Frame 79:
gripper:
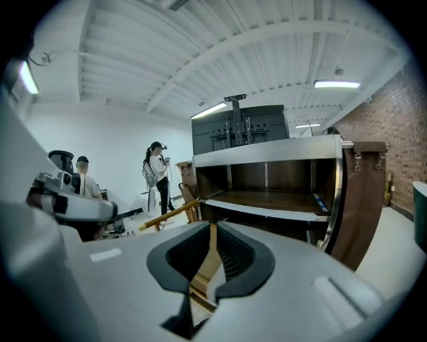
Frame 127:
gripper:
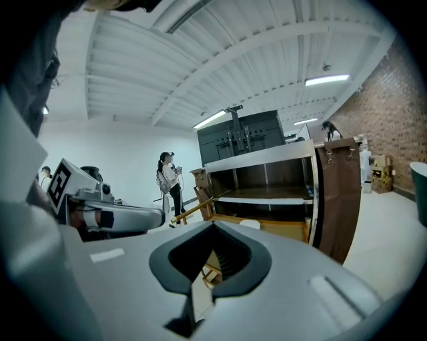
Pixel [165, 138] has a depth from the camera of 3.1 metres.
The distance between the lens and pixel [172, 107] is 2.4 metres.
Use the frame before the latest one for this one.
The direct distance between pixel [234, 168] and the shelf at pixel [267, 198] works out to 0.5 metres.
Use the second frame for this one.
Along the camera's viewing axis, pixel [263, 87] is 2.1 metres out.
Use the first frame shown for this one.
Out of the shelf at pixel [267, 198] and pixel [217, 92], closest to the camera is the shelf at pixel [267, 198].
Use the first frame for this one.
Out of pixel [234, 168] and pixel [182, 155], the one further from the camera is pixel [182, 155].
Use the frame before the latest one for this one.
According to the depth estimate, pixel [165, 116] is 2.9 metres from the camera.
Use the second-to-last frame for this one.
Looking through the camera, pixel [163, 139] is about 2.9 metres away.
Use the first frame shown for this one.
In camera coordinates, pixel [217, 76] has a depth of 1.8 metres.
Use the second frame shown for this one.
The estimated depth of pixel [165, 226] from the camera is 1.8 metres.
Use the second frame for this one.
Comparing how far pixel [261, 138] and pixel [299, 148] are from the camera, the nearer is pixel [299, 148].
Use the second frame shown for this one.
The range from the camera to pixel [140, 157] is 2.4 metres.
